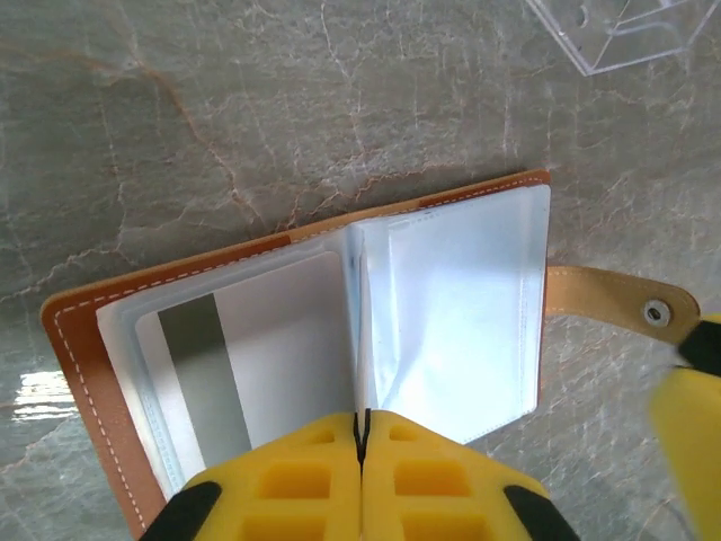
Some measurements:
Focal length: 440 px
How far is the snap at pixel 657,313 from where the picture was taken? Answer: I'd say 14.4 cm.
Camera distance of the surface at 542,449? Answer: Its depth is about 21.8 cm.
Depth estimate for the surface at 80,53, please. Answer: I'd say 9.3 cm.
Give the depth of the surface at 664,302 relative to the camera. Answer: Its depth is about 14.0 cm.
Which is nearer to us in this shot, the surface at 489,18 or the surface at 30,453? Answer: The surface at 30,453 sits closer.
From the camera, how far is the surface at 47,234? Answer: It's 9.9 cm away.
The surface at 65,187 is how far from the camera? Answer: Looks like 9.8 cm.
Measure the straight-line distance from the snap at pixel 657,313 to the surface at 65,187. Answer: I get 17.4 cm.
